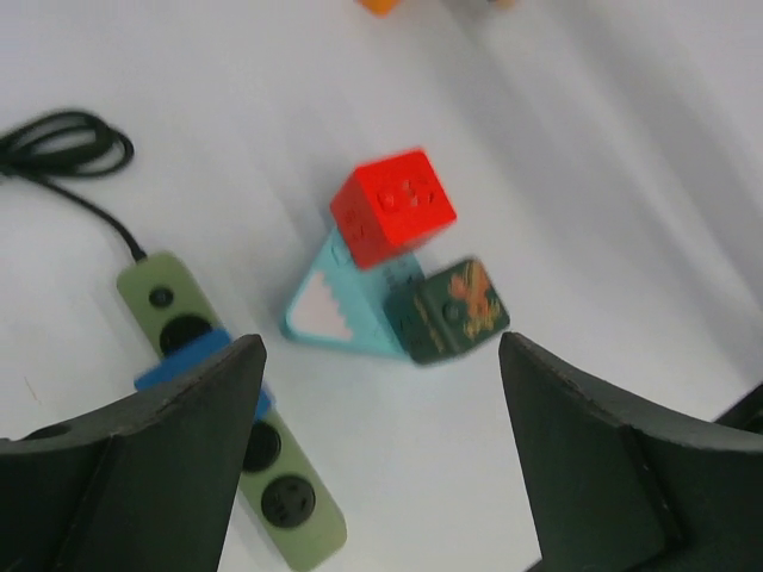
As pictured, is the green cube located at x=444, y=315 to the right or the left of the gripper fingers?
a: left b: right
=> b
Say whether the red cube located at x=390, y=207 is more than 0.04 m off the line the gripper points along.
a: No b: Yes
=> b
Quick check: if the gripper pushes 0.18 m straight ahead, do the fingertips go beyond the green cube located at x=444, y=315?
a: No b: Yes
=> b
